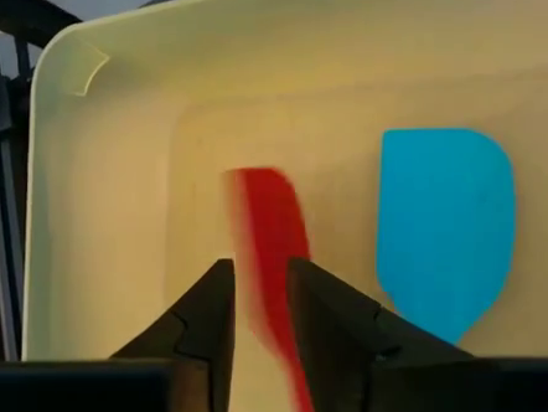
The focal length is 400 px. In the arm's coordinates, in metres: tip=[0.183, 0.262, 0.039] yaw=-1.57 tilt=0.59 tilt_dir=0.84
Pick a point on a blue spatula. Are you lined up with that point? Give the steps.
Blue spatula: pixel (448, 196)
Spot straight below the gripper: (307, 253)
Offset right in the image: about 0.050 m
Offset up in the image: about 0.022 m
Image right, in the arm's axes = (cos(yaw), sin(yaw)) = (cos(-1.57), sin(-1.57)) = (0.001, -1.000)
Image up, in the arm's axes = (-sin(yaw), cos(yaw)) = (1.000, 0.001)
Move = offset right * image right + offset up * image up = 0.050 * (0.001, -1.000) + 0.022 * (1.000, 0.001) = (0.022, -0.050) m
New position = tip + move = (0.183, 0.262) + (0.022, -0.050) = (0.205, 0.212) m
Length of the move = sqrt(0.022^2 + (-0.050)^2) = 0.055 m
Lined up (within 0.02 m)? 0.055 >= 0.02, so no
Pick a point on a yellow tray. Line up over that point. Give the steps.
Yellow tray: pixel (263, 73)
Spot straight below the gripper: (307, 253)
Offset right in the image: about -0.017 m
Offset up in the image: about 0.074 m
Image right, in the arm's axes = (cos(yaw), sin(yaw)) = (cos(-1.57), sin(-1.57)) = (0.001, -1.000)
Image up, in the arm's axes = (-sin(yaw), cos(yaw)) = (1.000, 0.001)
Move = offset right * image right + offset up * image up = -0.017 * (0.001, -1.000) + 0.074 * (1.000, 0.001) = (0.074, 0.017) m
New position = tip + move = (0.183, 0.262) + (0.074, 0.017) = (0.257, 0.279) m
Length of the move = sqrt(0.074^2 + 0.017^2) = 0.076 m
Lined up before the move (within 0.02 m)? 0.076 >= 0.02, so no
